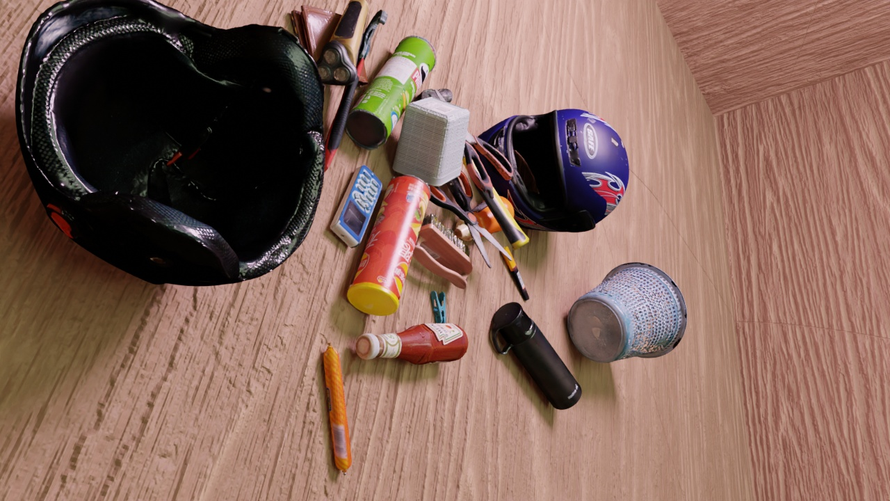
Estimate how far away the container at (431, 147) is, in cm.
100.9
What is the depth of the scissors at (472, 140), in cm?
110.5
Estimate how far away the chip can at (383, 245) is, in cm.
92.6
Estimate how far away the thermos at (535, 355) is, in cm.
120.1
